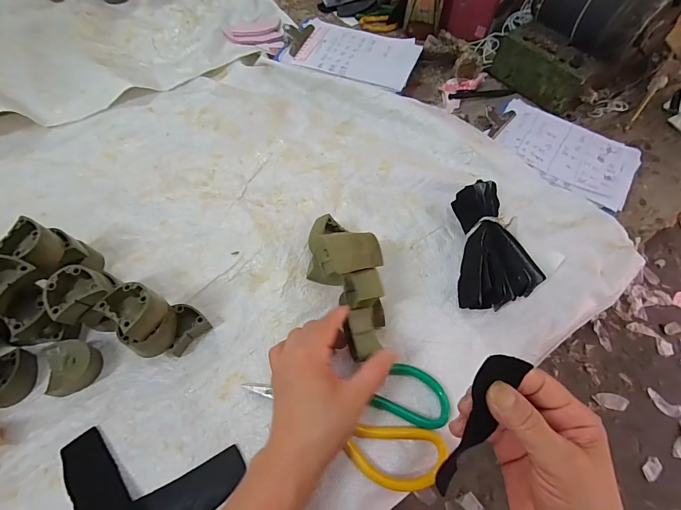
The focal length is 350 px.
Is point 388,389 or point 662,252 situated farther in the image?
point 662,252

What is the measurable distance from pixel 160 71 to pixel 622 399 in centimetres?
137.9

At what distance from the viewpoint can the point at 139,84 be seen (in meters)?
0.534

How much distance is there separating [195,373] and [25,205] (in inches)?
12.44

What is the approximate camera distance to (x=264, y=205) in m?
0.452

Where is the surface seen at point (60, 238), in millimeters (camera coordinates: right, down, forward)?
(-279, -17, 356)

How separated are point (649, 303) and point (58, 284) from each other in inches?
60.81

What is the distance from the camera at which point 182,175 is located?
0.476 metres

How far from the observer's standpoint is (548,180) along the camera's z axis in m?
0.483

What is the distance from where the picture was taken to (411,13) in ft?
2.110

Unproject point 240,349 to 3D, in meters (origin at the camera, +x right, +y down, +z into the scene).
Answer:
(-0.104, 0.098, 0.364)

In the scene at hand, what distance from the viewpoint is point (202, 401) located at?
0.337 m

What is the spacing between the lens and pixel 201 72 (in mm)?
569

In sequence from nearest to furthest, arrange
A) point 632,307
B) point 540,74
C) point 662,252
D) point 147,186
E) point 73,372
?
1. point 73,372
2. point 147,186
3. point 540,74
4. point 632,307
5. point 662,252

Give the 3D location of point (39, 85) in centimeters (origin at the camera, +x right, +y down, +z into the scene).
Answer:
(-46.4, -26.1, 55.4)

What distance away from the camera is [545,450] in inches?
8.10

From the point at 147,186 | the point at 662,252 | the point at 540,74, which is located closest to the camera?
the point at 147,186

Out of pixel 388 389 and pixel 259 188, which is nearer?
pixel 388 389

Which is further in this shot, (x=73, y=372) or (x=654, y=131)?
(x=654, y=131)

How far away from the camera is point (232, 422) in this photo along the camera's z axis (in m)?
0.330

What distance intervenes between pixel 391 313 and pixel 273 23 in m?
0.601

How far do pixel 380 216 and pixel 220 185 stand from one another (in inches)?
8.47

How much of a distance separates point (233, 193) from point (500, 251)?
33.3 cm
